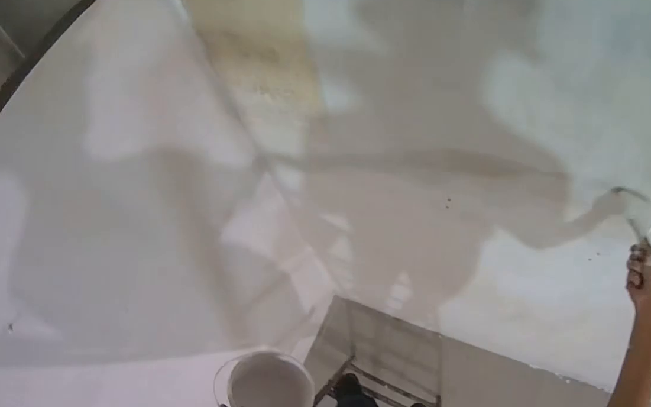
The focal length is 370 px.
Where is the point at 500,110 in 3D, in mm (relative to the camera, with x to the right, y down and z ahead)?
(287, -163, 548)

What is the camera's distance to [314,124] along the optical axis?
0.808 m

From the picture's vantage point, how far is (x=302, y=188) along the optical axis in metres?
1.120

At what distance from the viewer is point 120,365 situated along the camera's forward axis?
2.482 ft

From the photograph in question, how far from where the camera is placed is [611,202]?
21.24 inches

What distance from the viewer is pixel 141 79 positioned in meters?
0.609

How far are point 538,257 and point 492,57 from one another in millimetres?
630

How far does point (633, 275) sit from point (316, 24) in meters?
0.634

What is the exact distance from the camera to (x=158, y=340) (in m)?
0.861

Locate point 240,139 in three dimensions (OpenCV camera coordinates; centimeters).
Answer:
(-22.1, -16.9, 92.8)

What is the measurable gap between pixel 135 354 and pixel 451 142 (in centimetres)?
91.1

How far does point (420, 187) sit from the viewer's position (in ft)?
2.812

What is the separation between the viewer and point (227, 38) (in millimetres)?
659

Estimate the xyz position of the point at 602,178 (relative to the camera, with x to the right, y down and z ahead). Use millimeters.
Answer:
(490, -62, 512)

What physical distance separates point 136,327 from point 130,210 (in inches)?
12.46

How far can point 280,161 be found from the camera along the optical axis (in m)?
1.019

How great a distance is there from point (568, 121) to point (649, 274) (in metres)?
0.266
